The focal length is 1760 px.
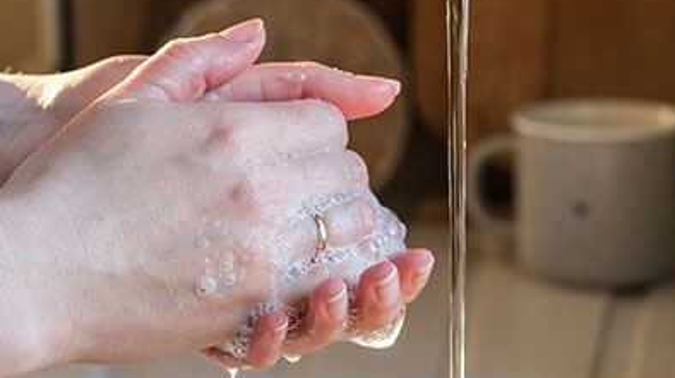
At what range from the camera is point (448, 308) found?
1144 mm

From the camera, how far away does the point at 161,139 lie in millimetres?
603

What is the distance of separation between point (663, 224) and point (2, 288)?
2.21ft

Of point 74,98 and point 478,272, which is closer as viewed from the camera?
point 74,98

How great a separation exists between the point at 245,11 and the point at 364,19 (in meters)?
0.09

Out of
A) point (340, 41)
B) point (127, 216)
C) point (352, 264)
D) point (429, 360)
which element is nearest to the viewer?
point (127, 216)

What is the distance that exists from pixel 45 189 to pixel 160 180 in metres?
0.04

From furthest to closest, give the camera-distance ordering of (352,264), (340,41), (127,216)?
1. (340,41)
2. (352,264)
3. (127,216)

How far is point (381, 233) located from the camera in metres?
0.71

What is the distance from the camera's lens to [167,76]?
669mm

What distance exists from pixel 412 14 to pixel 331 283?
0.65 meters

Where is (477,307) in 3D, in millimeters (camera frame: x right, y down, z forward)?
(90, 76, 1138)

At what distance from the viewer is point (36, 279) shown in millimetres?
558

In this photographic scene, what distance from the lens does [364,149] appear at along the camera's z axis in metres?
1.28

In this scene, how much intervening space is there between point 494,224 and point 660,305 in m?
0.13

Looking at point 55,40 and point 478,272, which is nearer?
point 478,272

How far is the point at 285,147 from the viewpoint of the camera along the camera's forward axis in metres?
0.65

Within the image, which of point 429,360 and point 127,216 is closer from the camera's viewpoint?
point 127,216

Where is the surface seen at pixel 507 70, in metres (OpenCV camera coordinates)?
(0.12, -0.08, 1.26)

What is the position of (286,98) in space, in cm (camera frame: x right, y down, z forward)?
(-2, -4, 74)

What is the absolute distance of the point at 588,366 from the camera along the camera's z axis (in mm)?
1051

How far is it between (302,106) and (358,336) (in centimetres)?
10

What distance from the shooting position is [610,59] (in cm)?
125
